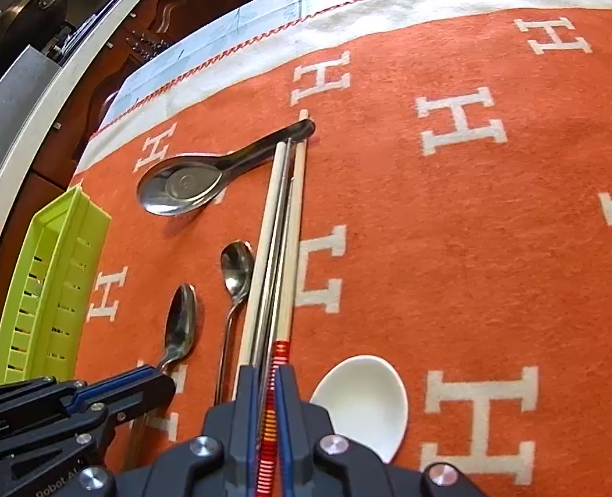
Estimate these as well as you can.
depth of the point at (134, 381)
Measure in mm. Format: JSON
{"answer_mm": 166}

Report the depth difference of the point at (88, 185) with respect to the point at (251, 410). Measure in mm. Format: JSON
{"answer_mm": 276}

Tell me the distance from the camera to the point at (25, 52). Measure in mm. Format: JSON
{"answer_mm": 421}

